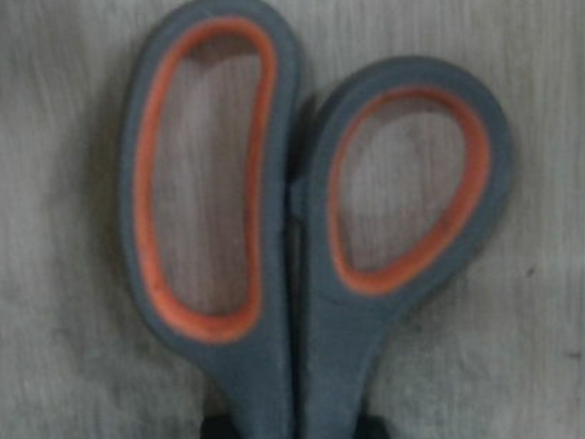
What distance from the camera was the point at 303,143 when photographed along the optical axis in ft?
0.443

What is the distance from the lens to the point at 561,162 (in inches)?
5.64

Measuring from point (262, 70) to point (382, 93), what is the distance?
0.078 feet

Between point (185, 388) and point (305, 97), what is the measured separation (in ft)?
0.224

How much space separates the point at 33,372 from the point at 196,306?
0.039 m

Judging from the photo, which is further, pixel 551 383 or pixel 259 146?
pixel 551 383

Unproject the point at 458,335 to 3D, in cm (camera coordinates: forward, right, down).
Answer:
(14.9, 3.6, 2.6)

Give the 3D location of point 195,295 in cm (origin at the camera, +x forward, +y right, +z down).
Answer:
(13.9, -2.1, 1.6)

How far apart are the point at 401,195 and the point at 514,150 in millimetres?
25

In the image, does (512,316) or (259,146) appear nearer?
(259,146)

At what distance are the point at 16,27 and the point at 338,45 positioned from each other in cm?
6.4

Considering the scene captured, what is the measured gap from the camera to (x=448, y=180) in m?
0.140

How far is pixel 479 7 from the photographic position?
5.28 inches

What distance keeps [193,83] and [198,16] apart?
1.3 cm

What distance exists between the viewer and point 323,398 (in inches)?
5.44

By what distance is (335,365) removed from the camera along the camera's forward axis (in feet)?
0.449

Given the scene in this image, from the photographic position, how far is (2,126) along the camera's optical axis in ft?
0.427

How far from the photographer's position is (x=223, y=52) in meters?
0.129

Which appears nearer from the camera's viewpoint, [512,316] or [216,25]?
[216,25]

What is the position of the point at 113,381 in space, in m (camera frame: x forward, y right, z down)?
(0.144, -0.039, 0.036)

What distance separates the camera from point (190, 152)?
5.25 inches
